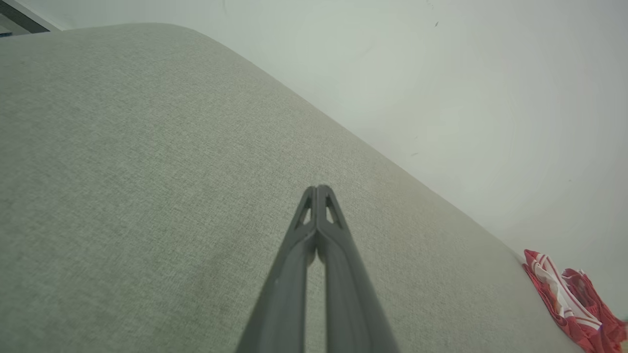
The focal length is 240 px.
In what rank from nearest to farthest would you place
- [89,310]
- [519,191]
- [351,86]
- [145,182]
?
[89,310], [145,182], [351,86], [519,191]

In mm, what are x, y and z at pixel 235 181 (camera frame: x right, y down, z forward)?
(-71, -5, 213)

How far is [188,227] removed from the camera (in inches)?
6.60

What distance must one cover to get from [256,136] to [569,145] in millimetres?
780

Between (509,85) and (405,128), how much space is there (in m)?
0.241

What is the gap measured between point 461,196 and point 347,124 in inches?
15.92

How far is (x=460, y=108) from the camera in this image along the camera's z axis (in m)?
0.564

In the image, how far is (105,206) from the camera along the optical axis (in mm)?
147

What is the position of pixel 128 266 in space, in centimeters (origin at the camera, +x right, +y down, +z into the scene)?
(-11.0, 4.7, 13.5)

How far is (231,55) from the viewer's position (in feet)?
1.321

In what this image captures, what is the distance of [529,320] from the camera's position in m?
0.354

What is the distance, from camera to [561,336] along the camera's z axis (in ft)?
1.293

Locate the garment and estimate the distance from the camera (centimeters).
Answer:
[569,301], 43.3 centimeters

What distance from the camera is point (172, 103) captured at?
237 millimetres

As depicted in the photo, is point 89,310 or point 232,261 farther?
point 232,261

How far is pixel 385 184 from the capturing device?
36.6 cm

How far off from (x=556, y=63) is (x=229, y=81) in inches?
26.51
